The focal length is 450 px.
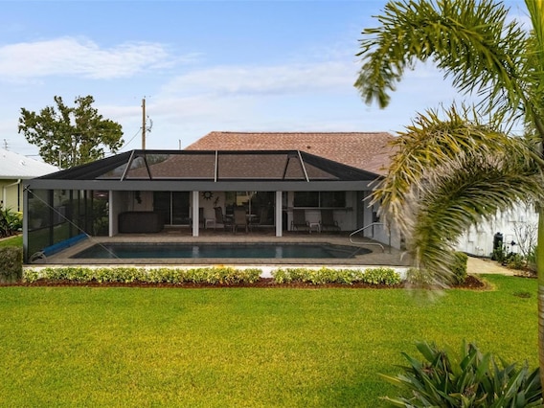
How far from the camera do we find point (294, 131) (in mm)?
26262

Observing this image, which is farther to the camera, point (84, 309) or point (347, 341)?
point (84, 309)

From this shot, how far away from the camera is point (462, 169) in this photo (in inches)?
143

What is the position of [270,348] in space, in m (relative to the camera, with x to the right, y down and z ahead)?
(-0.02, 2.10, 6.59)

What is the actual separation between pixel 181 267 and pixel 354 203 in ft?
33.4

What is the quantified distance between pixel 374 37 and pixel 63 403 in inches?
190

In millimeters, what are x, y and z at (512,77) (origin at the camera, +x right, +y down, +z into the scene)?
(1969, -1037, 3710)

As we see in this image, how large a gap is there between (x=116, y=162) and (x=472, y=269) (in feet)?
40.2

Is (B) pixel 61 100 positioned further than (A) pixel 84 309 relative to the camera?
Yes

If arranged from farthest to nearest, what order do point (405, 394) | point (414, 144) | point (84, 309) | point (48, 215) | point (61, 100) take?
point (61, 100), point (48, 215), point (84, 309), point (405, 394), point (414, 144)

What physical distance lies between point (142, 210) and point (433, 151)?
18883 mm

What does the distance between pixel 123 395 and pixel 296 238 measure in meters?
12.0

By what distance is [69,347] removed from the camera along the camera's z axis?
6584mm

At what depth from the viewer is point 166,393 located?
5.17 meters

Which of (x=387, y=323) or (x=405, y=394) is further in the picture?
(x=387, y=323)

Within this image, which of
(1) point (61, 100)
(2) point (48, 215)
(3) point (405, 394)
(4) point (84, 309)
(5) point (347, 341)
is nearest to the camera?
(3) point (405, 394)

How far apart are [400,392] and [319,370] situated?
1303mm

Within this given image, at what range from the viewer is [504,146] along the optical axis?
3637 mm

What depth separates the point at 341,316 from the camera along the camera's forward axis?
8269 mm

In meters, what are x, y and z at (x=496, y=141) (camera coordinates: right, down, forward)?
(1.78, -0.50, 3.59)

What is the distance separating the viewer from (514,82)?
367 centimetres

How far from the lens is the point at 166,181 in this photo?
1440 centimetres

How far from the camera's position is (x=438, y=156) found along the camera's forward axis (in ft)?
11.0
